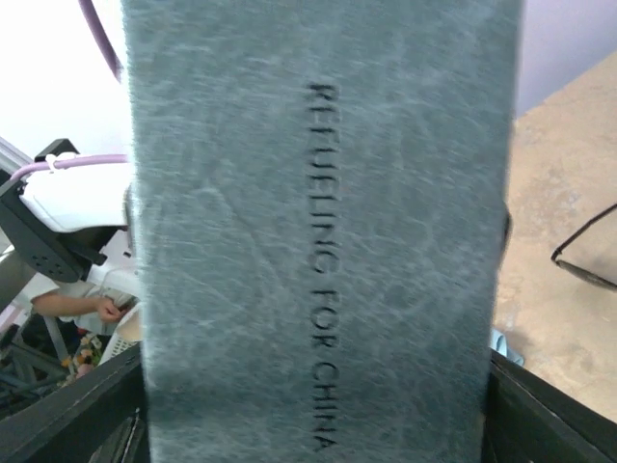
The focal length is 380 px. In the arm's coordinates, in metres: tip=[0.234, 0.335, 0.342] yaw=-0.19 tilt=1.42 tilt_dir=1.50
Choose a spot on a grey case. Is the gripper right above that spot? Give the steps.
Grey case: pixel (322, 139)
Where the gripper would land: (311, 360)
Error right in the picture ≈ 0.036 m
Error up in the picture ≈ 0.011 m
Picture right, in the arm's axes = (cos(yaw), sin(yaw)) = (cos(-0.19), sin(-0.19)) = (0.982, -0.189)
Picture up, in the arm's axes = (-sin(yaw), cos(yaw)) = (0.189, 0.982)
Move = error right × picture right + error up × picture up = 0.036 × (0.982, -0.189) + 0.011 × (0.189, 0.982) = (0.037, 0.004) m
Target = tip + move = (0.234, 0.335) + (0.037, 0.004) = (0.271, 0.339) m
Length of the move = √(0.037² + 0.004²) = 0.037 m
Lined up (within 0.02 m)? 0.037 ≥ 0.02, so no
